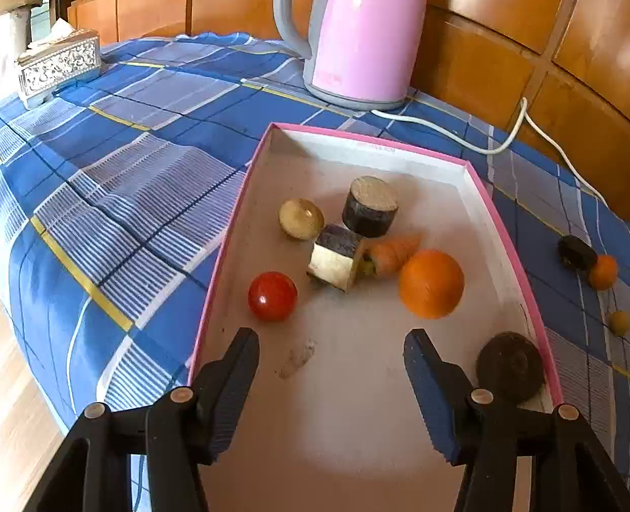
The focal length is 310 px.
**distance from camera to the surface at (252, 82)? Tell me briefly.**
Seen from the camera, the surface at (252, 82) lies at a depth of 14.7 in.

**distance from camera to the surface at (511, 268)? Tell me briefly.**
Seen from the camera, the surface at (511, 268) lies at a depth of 7.3 in.

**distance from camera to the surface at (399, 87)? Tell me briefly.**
Seen from the camera, the surface at (399, 87) lies at a depth of 13.7 in.

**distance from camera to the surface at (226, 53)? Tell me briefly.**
Seen from the camera, the surface at (226, 53) lies at a depth of 18.6 in.

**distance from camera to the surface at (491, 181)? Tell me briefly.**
Seen from the camera, the surface at (491, 181) lies at a depth of 12.0 in.

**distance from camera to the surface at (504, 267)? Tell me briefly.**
Seen from the camera, the surface at (504, 267) lies at a depth of 7.6 in.

